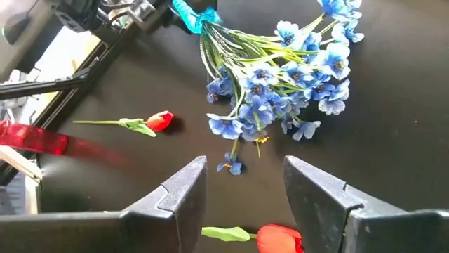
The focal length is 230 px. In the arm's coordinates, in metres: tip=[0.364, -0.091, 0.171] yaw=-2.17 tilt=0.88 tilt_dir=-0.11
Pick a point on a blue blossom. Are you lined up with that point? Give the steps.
Blue blossom: pixel (231, 164)
Going straight down, the gripper lands at: (317, 196)
Error right in the picture ~ -0.105 m
Error up in the picture ~ 0.046 m
Picture right, in the arm's axes = (cos(yaw), sin(yaw)) = (cos(-2.17), sin(-2.17)) = (-0.564, -0.826)
Picture up, in the arm's axes = (-sin(yaw), cos(yaw)) = (0.826, -0.564)
Move = error right * picture right + error up * picture up = -0.105 * (-0.564, -0.826) + 0.046 * (0.826, -0.564) = (0.097, 0.061) m
Target = tip + move = (0.364, -0.091) + (0.097, 0.061) = (0.461, -0.030) m
Length of the move = sqrt(0.097**2 + 0.061**2) = 0.115 m
Lined up (within 0.02 m)? 0.115 >= 0.02, so no
